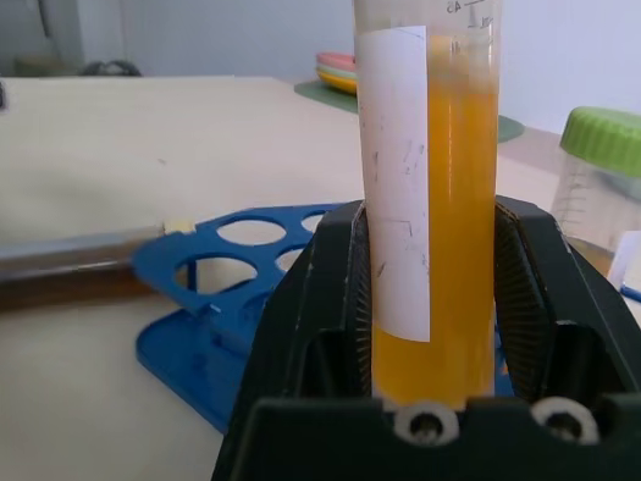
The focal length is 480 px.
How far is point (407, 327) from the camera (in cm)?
9.4
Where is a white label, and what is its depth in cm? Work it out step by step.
Pixel: (388, 55)
Edge pixels: (390, 29), (400, 337)
Apparent size = √((400 − 390)² + (337 − 29)²) = 308 px
True size ≈ 5.7 cm
Depth = focal length × true size / apparent size = 480 × 5.7 / 308 = 8.9 cm
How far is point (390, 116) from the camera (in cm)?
8.6
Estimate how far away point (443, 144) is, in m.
0.085
